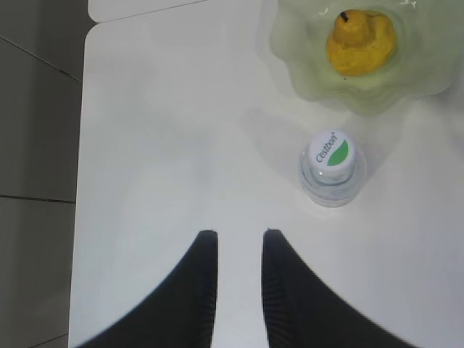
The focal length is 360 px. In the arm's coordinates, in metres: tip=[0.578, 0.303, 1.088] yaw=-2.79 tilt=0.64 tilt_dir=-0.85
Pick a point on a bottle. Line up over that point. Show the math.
Bottle: pixel (332, 164)
Spot straight below the gripper: (305, 247)
Error right in the picture: about 0.033 m
Error up in the picture: about 0.058 m
Picture right, in the arm's axes = (cos(yaw), sin(yaw)) = (cos(-2.79), sin(-2.79)) = (-0.939, -0.344)
Picture up, in the arm's axes = (-sin(yaw), cos(yaw)) = (0.344, -0.939)
Move = error right * picture right + error up * picture up = 0.033 * (-0.939, -0.344) + 0.058 * (0.344, -0.939) = (-0.011, -0.066) m
Goal = tip + move = (0.578, 0.303) + (-0.011, -0.066) = (0.567, 0.237) m
Length of the move = sqrt((-0.011)^2 + (-0.066)^2) = 0.067 m
Lined up to begin with (within 0.02 m)? 0.067 >= 0.02, so no
